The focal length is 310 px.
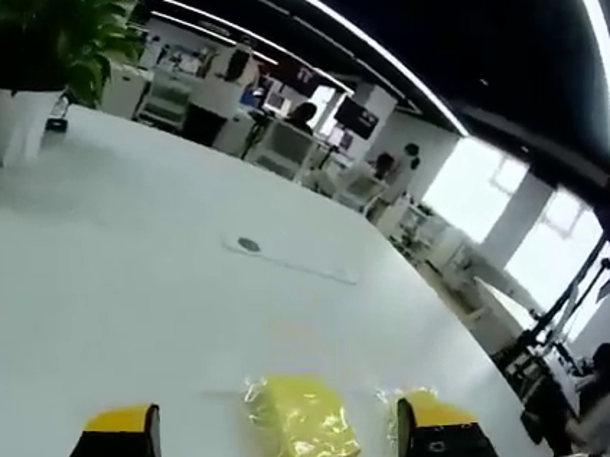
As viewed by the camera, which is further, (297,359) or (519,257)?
(519,257)

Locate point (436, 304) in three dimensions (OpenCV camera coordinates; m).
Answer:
(0.389, 0.213, 0.818)

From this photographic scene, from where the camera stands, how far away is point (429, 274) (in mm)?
4720

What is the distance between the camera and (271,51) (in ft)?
19.412

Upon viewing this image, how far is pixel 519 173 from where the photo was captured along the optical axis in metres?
4.356

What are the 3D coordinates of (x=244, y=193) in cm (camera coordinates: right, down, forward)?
(-14.7, -8.6, 73.6)

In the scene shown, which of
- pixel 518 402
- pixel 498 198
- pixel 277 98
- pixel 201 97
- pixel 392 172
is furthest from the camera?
pixel 498 198

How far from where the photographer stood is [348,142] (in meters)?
3.898

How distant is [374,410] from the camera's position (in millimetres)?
313

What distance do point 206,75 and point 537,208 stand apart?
504.6 centimetres

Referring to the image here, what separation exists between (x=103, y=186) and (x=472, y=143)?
248.69 inches

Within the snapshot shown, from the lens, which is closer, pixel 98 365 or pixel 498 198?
pixel 98 365

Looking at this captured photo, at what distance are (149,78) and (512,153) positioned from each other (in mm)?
5649

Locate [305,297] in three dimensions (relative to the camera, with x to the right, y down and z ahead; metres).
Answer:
(0.000, 0.106, 0.461)

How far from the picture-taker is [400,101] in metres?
6.443

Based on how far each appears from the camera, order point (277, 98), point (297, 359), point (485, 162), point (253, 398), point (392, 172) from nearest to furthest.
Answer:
point (253, 398), point (297, 359), point (277, 98), point (392, 172), point (485, 162)

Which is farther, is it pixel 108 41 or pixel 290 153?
pixel 290 153

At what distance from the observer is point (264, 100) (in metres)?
3.337

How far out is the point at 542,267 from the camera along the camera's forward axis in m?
3.673

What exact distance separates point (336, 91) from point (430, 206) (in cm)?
338.5

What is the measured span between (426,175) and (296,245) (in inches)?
232.58

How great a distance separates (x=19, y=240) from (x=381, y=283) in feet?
2.300

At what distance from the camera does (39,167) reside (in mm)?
352
